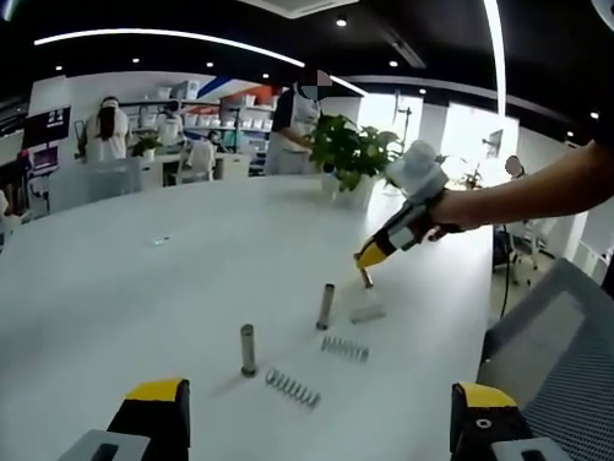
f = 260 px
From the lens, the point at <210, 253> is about 45.9 cm away.
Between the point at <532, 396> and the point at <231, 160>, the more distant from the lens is the point at <231, 160>.
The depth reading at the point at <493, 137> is 257.6 cm.
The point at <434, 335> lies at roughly 29.1 cm from the camera.
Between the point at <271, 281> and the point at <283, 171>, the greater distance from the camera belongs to the point at <283, 171>.
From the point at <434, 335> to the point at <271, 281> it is 24.9 cm.
